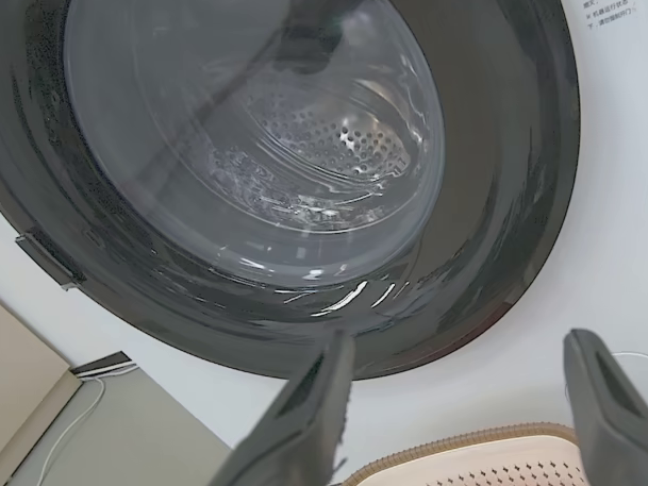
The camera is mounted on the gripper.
### Along the viewing direction, how far away is the surface at [544, 47]? In mm, please.
271mm.

### Along the viewing direction, how far away is the surface at [284, 51]? In mm, please.
395mm.

### Along the viewing direction, how far away is the surface at [56, 161]? In mm, please.
464mm.

